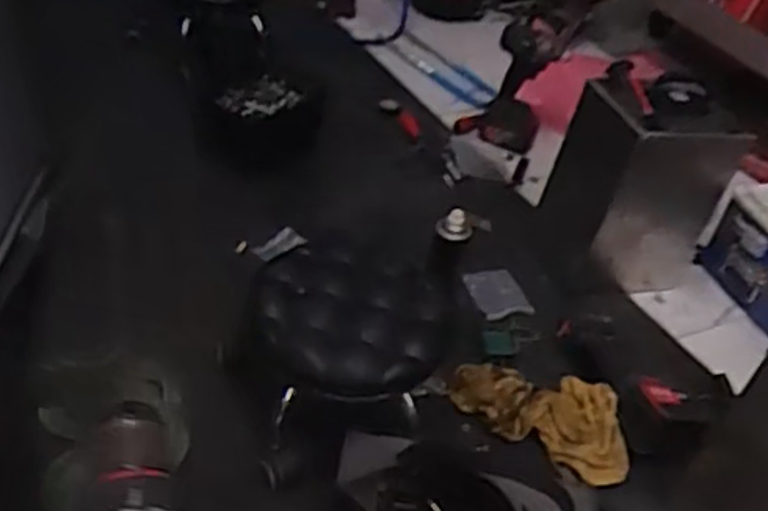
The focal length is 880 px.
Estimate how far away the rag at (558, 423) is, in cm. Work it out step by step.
Endpoints: (452, 372), (629, 470)
Real size ≈ 30.1 cm
Size in pixels = √((629 - 452)² + (470 - 372)²) = 202 px
Distance from the camera = focal length × real size / size in pixels = 880 × 30.1 / 202 = 131.1 cm
